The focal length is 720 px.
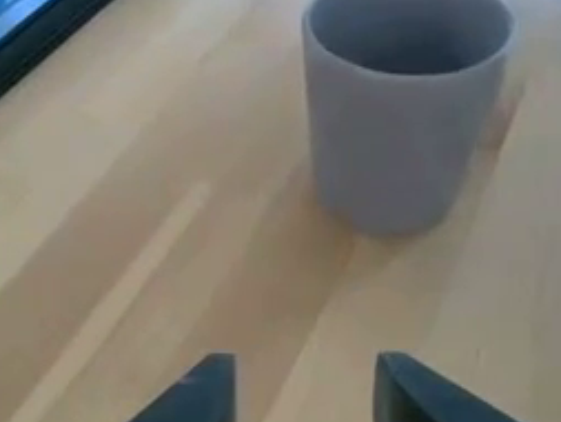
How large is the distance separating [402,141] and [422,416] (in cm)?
24.2

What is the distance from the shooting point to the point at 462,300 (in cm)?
33.8

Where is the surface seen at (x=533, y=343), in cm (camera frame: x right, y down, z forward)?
(11.0, 5.9, 32.3)

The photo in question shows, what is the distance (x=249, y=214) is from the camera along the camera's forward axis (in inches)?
14.73

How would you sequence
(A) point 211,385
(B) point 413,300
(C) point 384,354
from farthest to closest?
1. (B) point 413,300
2. (C) point 384,354
3. (A) point 211,385

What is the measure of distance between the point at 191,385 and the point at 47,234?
292 millimetres

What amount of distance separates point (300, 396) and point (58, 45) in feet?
1.02

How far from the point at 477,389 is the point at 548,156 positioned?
6.49 inches

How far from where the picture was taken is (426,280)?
13.64 inches

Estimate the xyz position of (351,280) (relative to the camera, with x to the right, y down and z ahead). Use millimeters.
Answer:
(33, 34, 345)

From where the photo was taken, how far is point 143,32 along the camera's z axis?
499 mm

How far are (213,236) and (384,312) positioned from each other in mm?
93

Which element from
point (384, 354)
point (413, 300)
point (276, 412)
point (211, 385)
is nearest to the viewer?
point (211, 385)

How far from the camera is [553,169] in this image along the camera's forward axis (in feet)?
1.33

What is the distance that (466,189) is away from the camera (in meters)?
0.39

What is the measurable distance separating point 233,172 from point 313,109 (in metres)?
0.08

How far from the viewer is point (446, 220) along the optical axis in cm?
37.5

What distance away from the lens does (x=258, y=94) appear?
0.45 meters

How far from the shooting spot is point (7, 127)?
421 mm

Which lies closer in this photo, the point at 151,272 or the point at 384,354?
the point at 384,354

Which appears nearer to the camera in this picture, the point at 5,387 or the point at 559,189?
the point at 5,387

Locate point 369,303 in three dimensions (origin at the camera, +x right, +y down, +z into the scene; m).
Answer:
(0.040, 0.043, 0.335)

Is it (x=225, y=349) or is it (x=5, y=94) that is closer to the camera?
(x=225, y=349)
